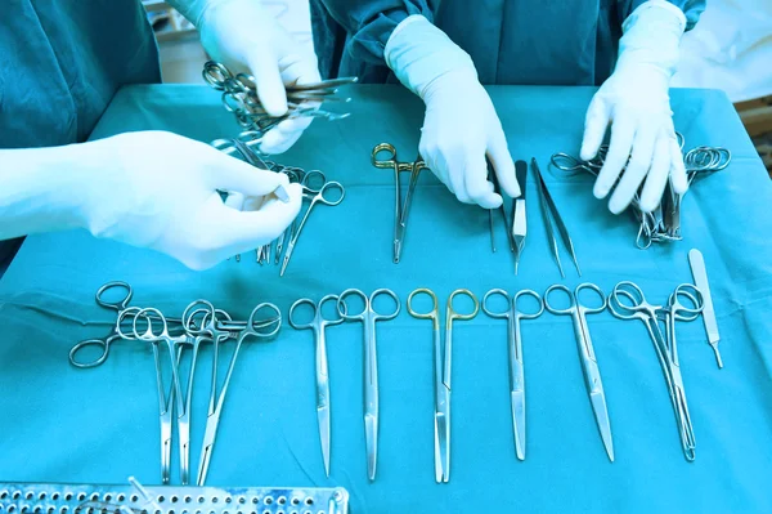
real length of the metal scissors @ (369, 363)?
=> 16.0 cm
